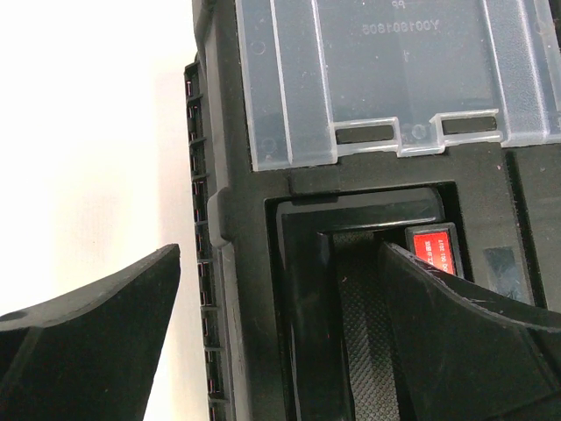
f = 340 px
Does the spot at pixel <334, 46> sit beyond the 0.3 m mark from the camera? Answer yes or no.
No.

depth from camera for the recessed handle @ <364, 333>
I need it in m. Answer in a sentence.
The distance between the camera and the recessed handle @ <364, 333> comes out to 0.13 m.

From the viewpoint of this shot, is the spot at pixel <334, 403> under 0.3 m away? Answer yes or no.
Yes.

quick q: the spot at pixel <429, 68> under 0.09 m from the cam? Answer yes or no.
No.

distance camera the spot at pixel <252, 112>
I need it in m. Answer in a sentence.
The camera sees the spot at pixel <252, 112> at a depth of 0.13 m.

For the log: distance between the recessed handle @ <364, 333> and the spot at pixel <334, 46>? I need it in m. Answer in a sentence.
The distance of the recessed handle @ <364, 333> from the spot at pixel <334, 46> is about 0.12 m.

